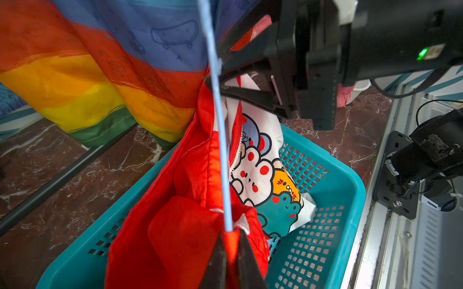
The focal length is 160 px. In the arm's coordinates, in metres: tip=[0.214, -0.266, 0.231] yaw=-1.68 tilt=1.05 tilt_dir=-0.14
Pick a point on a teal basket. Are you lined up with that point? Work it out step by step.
Teal basket: pixel (309, 255)
Going straight down, the gripper lands at: (231, 235)
Offset right in the image ≈ 0.120 m
Offset up in the image ≈ -0.008 m
Image right, in the arm's axes = (cos(yaw), sin(yaw)) = (cos(-1.68), sin(-1.68)) = (-0.109, -0.994)
Image up, in the arm's axes = (-sin(yaw), cos(yaw)) = (0.994, -0.109)
Move = offset right × image right + offset up × image up = 0.120 × (-0.109, -0.994) + (-0.008) × (0.994, -0.109) = (-0.021, -0.118) m
Target = tip + move = (0.214, -0.266) + (-0.021, -0.118) = (0.193, -0.384) m
Distance to move = √((-0.021)² + (-0.118)²) = 0.120 m
Lined up (within 0.02 m)? 0.120 ≥ 0.02, so no
